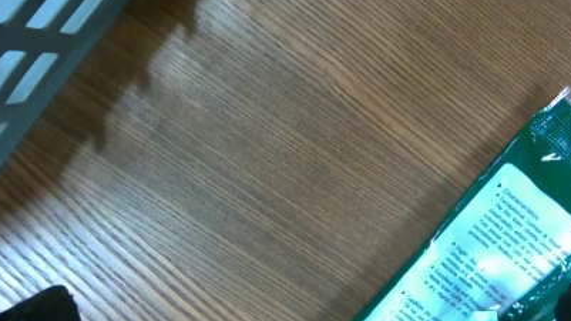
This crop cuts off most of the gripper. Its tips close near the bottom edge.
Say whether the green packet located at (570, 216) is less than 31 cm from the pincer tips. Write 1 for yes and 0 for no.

1

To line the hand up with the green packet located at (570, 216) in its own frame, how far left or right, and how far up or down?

12.0 cm to the right, 5.5 cm down

